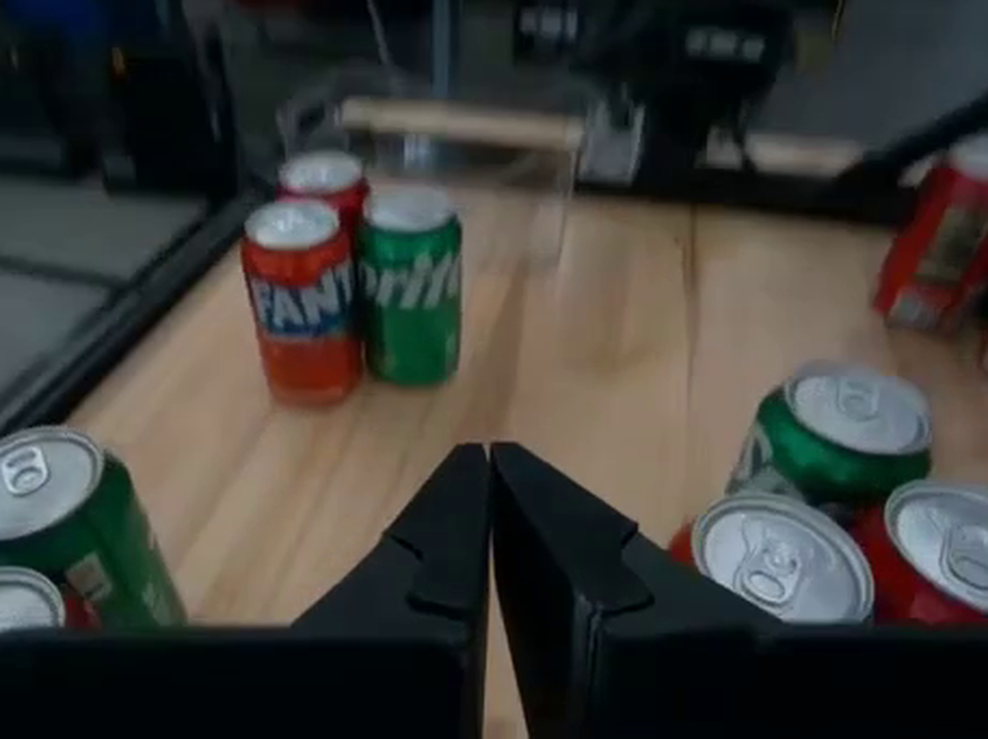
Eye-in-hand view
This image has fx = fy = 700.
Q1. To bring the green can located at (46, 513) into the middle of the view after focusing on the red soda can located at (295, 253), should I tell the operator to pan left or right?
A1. left

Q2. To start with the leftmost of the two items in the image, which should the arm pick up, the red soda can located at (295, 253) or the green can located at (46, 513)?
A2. the green can

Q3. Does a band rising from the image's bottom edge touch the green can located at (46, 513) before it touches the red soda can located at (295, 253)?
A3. yes

